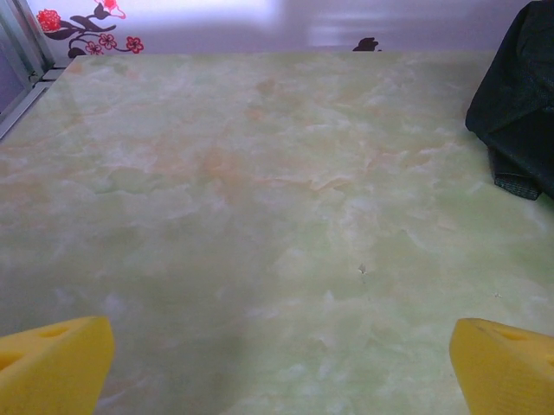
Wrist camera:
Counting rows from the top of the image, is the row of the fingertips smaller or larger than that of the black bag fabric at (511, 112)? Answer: Larger
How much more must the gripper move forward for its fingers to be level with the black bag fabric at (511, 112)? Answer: 17.6 centimeters
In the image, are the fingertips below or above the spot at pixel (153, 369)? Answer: Above
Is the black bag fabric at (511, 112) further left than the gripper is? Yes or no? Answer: No
